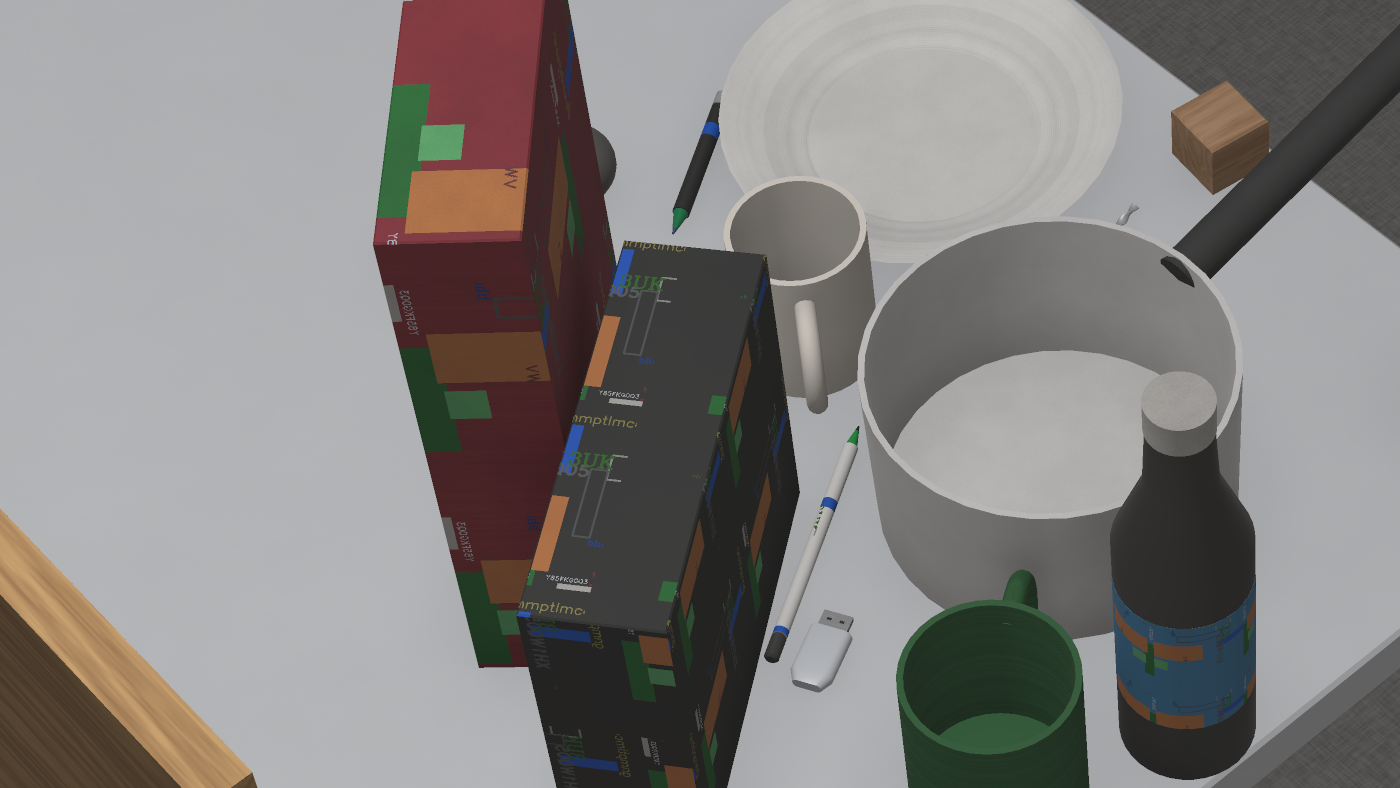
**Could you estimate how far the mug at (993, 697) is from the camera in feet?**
6 ft

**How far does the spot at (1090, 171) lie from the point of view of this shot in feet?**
7 ft

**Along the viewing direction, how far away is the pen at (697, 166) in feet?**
7 ft

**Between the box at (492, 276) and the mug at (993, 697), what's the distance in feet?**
1 ft

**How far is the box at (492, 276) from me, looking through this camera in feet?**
6 ft

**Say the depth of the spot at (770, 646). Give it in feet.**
6 ft

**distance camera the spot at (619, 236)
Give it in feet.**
7 ft

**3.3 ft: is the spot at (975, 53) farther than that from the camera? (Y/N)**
Y

